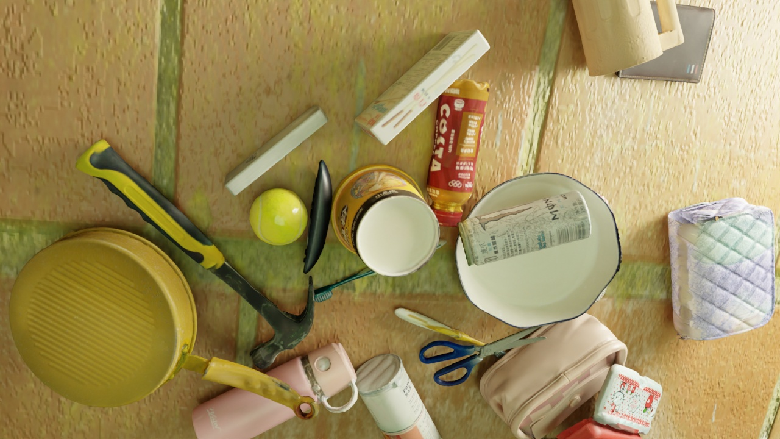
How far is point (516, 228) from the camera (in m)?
0.630
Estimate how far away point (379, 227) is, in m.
0.590
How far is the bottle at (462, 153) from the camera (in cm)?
67.4
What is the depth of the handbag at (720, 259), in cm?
80.8
